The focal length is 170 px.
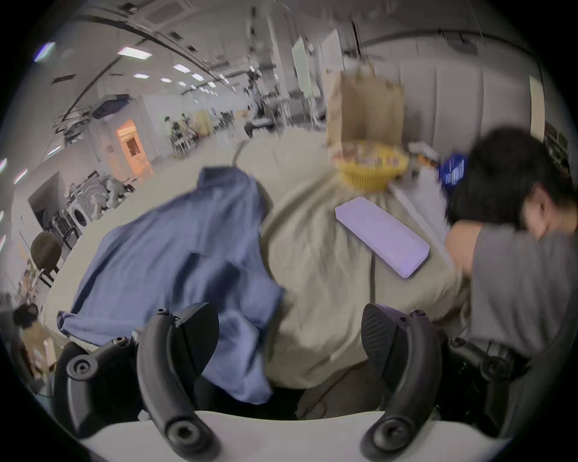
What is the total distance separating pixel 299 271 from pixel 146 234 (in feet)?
1.42

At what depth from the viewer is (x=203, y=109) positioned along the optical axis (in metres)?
4.96

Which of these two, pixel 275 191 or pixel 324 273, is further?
pixel 275 191

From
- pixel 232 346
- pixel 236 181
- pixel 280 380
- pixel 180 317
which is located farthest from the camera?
pixel 236 181

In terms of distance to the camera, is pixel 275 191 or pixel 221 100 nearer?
pixel 275 191

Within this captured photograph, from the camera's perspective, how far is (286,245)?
0.880 ft

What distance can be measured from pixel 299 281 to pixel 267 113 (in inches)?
178.05

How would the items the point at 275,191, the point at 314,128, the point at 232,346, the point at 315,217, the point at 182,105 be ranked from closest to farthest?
the point at 232,346 < the point at 315,217 < the point at 275,191 < the point at 314,128 < the point at 182,105

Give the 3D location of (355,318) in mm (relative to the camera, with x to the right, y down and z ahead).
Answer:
(75, 100, 169)

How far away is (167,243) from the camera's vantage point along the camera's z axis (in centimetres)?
32.1

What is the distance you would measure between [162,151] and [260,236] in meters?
7.59

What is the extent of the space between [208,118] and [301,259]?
7391 mm

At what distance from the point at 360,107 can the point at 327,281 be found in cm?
46.9

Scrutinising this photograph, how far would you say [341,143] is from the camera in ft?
1.42

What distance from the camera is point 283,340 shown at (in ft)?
0.54

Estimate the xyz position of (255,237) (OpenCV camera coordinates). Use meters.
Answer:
(-0.058, 0.011, 0.286)

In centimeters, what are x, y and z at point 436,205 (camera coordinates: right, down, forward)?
(31.3, -5.4, 27.3)

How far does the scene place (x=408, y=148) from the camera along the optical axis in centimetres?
45.4

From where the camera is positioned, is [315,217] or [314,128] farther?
[314,128]

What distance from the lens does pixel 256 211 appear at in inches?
12.83

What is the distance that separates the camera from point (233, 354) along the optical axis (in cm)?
15.5

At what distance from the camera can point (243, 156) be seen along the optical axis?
0.67m

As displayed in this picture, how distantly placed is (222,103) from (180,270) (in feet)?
23.91
